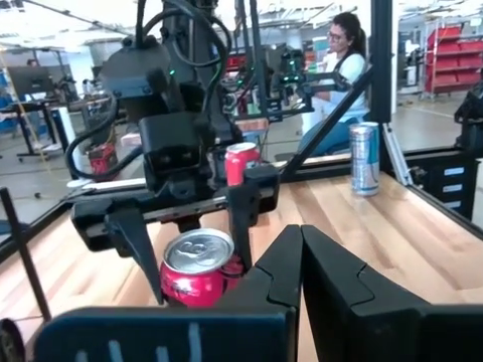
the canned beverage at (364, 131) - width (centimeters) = 5
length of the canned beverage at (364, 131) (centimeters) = 14
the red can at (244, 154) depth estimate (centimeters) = 58
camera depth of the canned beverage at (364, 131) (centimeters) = 59
